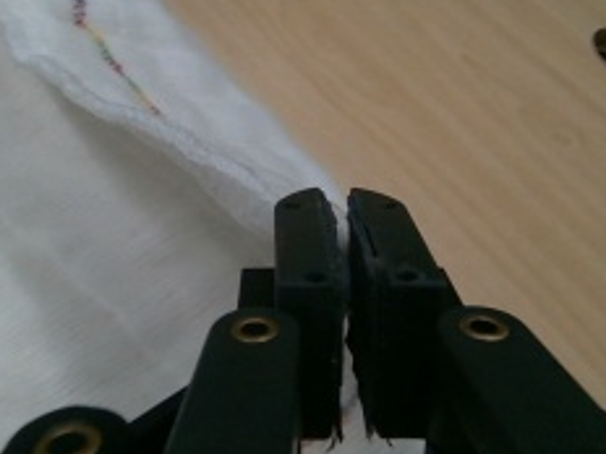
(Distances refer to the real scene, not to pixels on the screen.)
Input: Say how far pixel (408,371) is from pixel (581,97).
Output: I'd say 255 millimetres.
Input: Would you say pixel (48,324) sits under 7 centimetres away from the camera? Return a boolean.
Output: false
